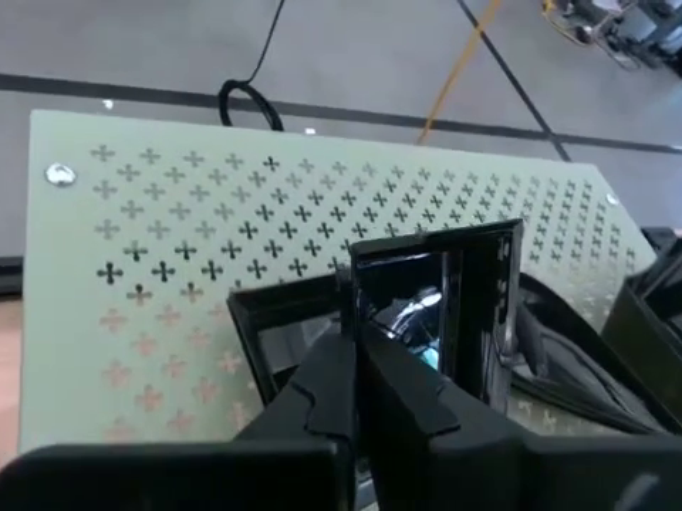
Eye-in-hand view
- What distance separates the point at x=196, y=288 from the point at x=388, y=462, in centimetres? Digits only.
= 9.2
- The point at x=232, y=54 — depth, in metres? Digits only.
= 1.815
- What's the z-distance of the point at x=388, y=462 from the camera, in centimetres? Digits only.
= 7.7
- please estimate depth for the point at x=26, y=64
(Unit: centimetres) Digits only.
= 137.9
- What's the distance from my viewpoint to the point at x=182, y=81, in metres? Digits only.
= 1.624
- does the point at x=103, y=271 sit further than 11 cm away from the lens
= Yep
